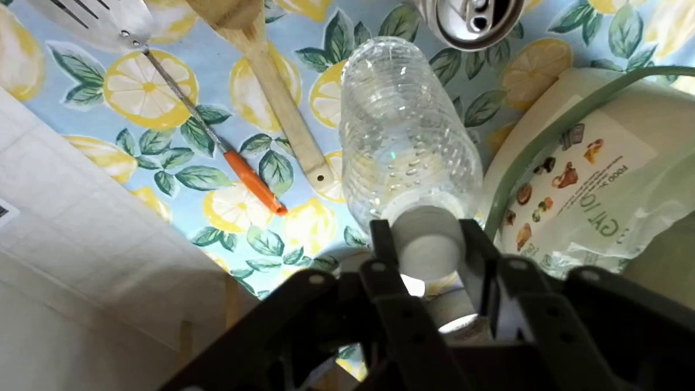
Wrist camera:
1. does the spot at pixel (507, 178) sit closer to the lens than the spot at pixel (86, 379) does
Yes.
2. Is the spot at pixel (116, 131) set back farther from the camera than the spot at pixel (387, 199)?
Yes.
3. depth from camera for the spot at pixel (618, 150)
Approximately 347 mm.
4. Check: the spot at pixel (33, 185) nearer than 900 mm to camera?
No.
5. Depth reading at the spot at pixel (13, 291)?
I'd estimate 1363 mm.
